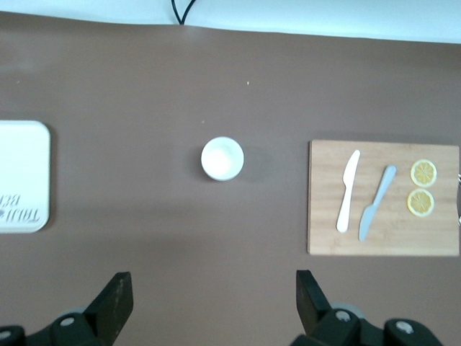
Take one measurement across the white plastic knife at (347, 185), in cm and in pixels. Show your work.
True span ≈ 16.6 cm
Endpoints: (340, 231), (353, 153)
Span in the image = √((353 - 340)² + (231 - 153)²) = 79 px
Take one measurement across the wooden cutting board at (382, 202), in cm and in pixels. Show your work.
True span ≈ 23.7 cm
Endpoints: (382, 254), (384, 142)
Span in the image = √((384 - 382)² + (254 - 142)²) = 112 px
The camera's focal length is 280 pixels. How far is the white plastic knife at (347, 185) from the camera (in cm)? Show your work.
Depth = focal length × true span / span in the image = 280 × 16.6 / 79 = 58.8 cm
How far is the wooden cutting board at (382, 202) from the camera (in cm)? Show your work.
Depth = focal length × true span / span in the image = 280 × 23.7 / 112 = 59.2 cm
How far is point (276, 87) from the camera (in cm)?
59.6
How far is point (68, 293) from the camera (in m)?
0.557
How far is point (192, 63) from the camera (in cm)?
58.8
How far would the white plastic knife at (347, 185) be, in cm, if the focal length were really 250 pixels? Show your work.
Depth = focal length × true span / span in the image = 250 × 16.6 / 79 = 52.5 cm
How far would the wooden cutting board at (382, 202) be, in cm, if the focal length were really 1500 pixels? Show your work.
Depth = focal length × true span / span in the image = 1500 × 23.7 / 112 = 317.4 cm
